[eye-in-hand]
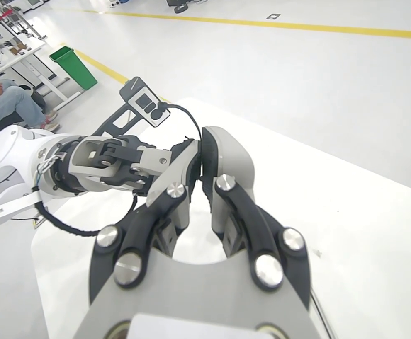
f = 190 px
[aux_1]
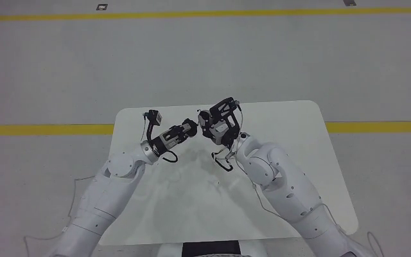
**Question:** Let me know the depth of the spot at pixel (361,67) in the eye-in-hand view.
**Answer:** Roughly 4.2 feet from the viewpoint.

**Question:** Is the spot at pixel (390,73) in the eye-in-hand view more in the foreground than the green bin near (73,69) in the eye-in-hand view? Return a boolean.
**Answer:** True

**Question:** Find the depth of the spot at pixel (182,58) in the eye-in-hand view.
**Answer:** Approximately 6.7 feet.

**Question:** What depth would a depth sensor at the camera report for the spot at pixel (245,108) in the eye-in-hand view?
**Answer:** Estimated at 4.7 feet.

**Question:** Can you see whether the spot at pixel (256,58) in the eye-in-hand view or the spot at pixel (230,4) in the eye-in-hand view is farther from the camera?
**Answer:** The spot at pixel (230,4) in the eye-in-hand view, I'd say.

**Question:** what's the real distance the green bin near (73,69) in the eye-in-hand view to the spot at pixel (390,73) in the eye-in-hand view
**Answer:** Around 10.1 feet, point to point.

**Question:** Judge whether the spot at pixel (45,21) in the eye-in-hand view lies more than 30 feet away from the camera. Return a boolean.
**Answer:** False

